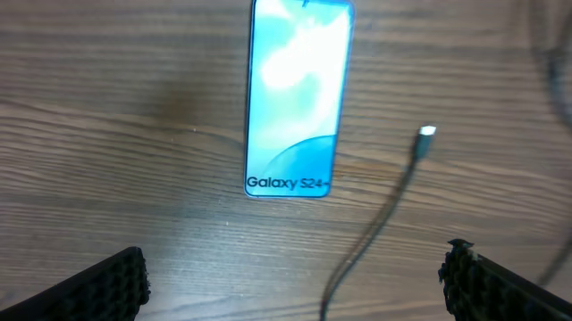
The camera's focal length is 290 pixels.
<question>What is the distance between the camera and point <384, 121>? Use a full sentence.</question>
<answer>Along the camera's viewing axis, point <384, 121> is 25.4 cm out.</answer>
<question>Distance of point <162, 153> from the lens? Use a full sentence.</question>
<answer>The distance from the camera to point <162, 153> is 23.3 cm.</answer>
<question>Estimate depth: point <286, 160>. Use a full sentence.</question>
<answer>From where the picture was taken, point <286, 160> is about 24.2 cm away.</answer>
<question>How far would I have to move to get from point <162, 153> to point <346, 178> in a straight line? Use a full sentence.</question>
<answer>A straight line from point <162, 153> to point <346, 178> would be 15.9 cm long.</answer>
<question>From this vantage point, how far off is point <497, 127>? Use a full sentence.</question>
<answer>The distance between the lens and point <497, 127> is 27.4 cm.</answer>
